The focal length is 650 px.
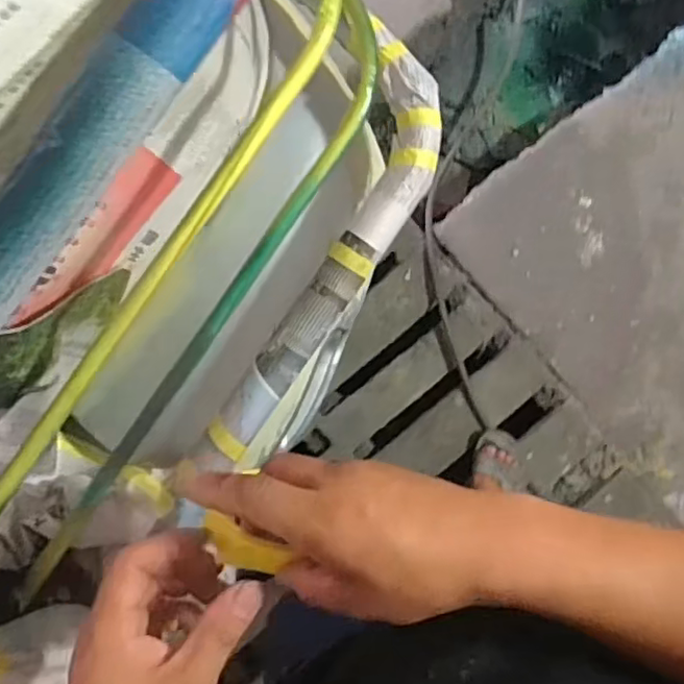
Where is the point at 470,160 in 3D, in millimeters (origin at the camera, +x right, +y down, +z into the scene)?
(322, -451, 1561)

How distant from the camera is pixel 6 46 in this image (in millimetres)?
330

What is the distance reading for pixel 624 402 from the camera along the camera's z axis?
1.27m

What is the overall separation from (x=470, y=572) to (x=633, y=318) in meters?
1.15

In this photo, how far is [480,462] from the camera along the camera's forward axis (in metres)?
1.25

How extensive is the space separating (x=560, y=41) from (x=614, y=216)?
68.2cm

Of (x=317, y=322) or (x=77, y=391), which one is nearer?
(x=77, y=391)

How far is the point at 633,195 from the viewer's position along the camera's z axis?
1.28 m

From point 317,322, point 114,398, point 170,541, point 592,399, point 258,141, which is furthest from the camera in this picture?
point 592,399

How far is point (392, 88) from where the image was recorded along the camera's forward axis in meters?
0.54

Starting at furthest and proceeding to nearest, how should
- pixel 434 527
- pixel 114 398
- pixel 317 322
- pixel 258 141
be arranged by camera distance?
pixel 114 398
pixel 317 322
pixel 258 141
pixel 434 527

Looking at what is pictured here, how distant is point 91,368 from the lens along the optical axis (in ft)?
1.44

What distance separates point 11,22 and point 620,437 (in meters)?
1.24

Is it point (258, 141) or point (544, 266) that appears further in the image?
point (544, 266)

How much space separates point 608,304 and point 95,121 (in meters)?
1.18

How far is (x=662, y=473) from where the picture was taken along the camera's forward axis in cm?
125.7

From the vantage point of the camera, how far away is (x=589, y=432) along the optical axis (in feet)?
4.13

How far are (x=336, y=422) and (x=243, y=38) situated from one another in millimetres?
942

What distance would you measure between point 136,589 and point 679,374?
1220mm

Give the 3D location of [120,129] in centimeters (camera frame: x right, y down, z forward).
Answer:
(-10.5, -10.2, 32.4)

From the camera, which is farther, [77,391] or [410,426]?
[410,426]

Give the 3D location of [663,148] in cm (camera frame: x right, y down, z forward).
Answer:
(66.9, -40.1, 125.8)

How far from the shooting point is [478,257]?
1.33m
